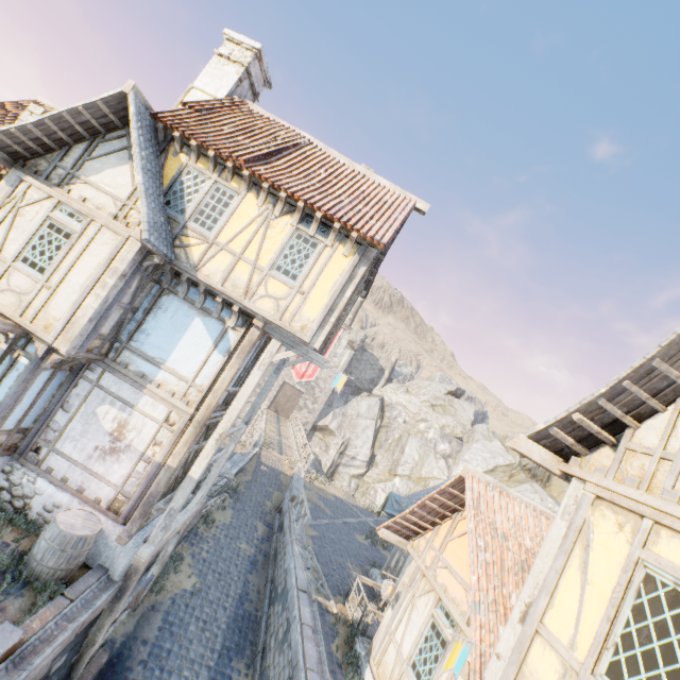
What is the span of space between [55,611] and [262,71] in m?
15.6

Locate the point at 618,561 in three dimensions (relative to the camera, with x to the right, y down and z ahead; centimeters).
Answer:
(330, 262, 402)

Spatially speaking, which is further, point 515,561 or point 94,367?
point 94,367

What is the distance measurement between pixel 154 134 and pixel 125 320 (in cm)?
477

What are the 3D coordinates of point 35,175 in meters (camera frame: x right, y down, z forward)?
(-7.63, -4.12, 8.52)

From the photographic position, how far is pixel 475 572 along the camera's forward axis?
6754mm

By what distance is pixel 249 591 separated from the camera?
13.2m

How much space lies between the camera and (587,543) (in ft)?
14.4

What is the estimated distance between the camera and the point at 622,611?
3750 mm

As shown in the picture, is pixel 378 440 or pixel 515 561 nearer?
pixel 515 561

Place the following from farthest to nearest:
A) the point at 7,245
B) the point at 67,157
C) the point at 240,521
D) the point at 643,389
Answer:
the point at 240,521, the point at 67,157, the point at 7,245, the point at 643,389

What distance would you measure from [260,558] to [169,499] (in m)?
7.13

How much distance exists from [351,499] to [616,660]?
2321 cm

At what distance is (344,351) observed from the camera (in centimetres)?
4456

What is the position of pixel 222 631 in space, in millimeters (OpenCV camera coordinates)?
(-3869, 9610, 11203)

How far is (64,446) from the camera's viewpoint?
836 cm

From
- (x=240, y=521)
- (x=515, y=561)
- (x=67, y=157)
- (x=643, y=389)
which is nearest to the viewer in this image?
(x=643, y=389)

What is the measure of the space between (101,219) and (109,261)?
110 centimetres

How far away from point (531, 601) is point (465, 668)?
2.32 m

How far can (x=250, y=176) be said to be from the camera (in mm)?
8562

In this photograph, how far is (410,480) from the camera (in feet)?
121

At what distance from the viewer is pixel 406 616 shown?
9.11 metres
